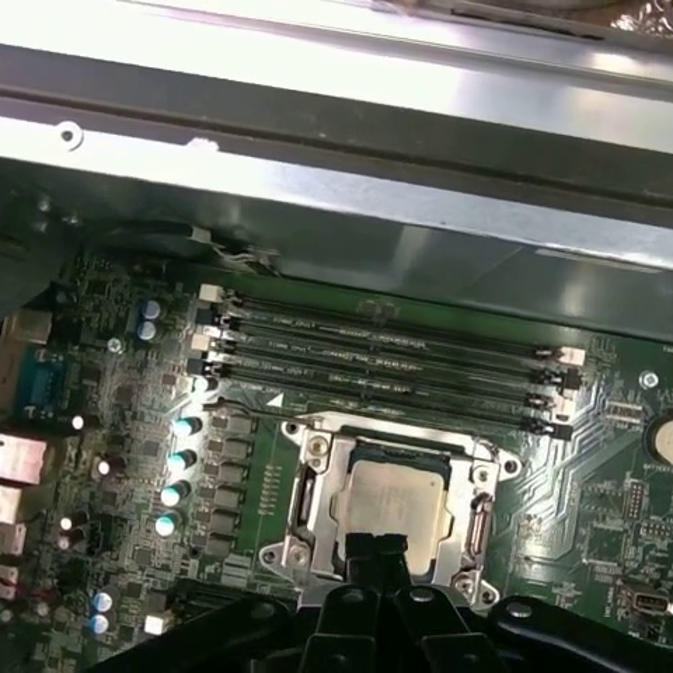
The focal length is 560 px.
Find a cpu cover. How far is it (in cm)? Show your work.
Position in the image: (316, 484)
Edges: (291, 502), (490, 535)
Size in pixels = √((490 − 291)² + (535 − 502)²) = 202 px
True size ≈ 8.4 cm
Distance = focal length × true size ÷ size in pixels = 560 × 8.4 ÷ 202 = 23.3 cm
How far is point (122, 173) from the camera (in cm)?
9.2
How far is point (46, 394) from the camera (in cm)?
23.4
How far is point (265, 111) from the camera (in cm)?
9.1
